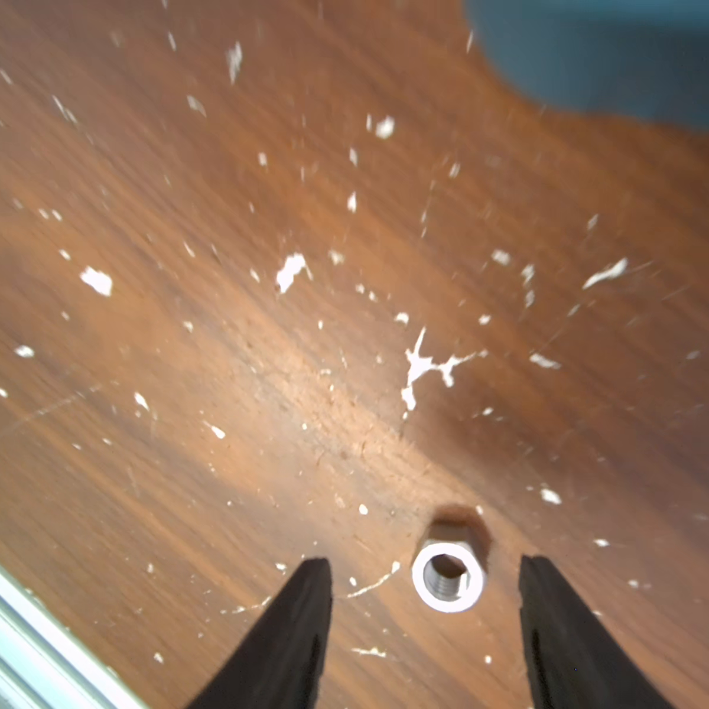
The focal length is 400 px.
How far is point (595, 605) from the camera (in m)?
0.136
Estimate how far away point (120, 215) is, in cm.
15.6
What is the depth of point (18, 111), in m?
0.159
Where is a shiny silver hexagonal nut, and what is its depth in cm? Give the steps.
Location: (446, 569)
Edges: (412, 567), (485, 567)
Apparent size = 485 − 412 = 73 px
Physical size ≈ 2.4 cm
Distance from the camera = focal length × physical size / apparent size = 400 × 2.4 / 73 = 13.2 cm
